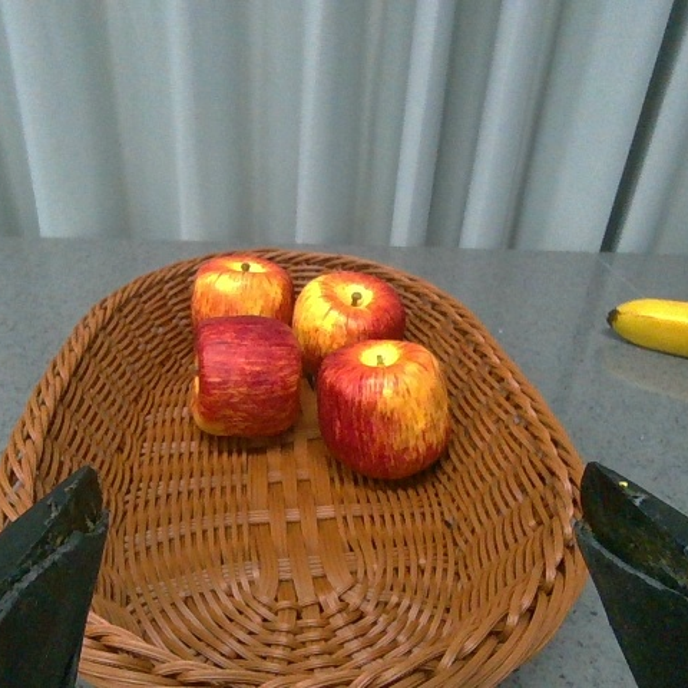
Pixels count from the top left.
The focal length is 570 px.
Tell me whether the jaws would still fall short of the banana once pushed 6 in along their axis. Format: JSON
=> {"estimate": true}
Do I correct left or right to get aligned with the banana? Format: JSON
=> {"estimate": "right"}
